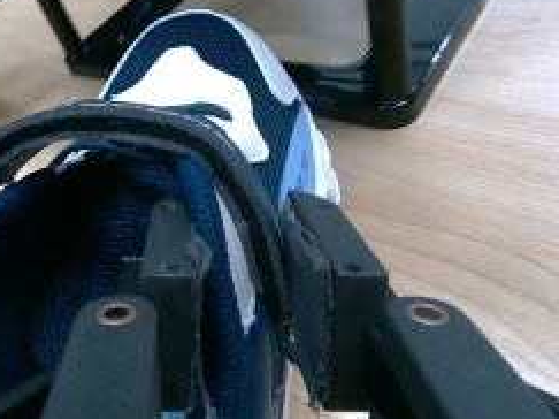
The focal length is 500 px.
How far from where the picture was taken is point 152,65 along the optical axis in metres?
0.165

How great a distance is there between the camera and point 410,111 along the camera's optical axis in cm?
24.7

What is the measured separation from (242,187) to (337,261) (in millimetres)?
24

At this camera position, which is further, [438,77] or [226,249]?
[438,77]

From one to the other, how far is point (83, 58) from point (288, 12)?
0.154 metres

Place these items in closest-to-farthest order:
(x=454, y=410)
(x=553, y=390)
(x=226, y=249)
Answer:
(x=454, y=410) < (x=226, y=249) < (x=553, y=390)

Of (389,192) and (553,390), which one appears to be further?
(389,192)

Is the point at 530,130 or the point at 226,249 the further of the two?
the point at 530,130

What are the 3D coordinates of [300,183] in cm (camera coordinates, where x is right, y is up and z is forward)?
(0.5, 0.7, 14.0)

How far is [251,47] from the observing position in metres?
0.161

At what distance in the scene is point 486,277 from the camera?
19.2cm

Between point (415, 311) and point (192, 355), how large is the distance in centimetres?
3.3

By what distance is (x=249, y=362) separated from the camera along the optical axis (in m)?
0.092

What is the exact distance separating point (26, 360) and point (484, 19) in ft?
0.940

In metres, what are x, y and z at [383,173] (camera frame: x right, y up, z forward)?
(0.045, 0.016, 0.235)

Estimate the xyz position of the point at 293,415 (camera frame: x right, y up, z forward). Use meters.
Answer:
(0.004, -0.069, 0.171)

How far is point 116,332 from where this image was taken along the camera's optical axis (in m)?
0.064

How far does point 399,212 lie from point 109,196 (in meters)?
0.135

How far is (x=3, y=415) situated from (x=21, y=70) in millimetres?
418

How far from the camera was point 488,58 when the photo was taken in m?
0.272

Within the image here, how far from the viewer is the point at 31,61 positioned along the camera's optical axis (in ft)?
1.339

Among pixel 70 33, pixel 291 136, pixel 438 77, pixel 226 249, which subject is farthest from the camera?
pixel 70 33

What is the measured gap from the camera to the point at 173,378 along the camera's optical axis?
0.075 meters
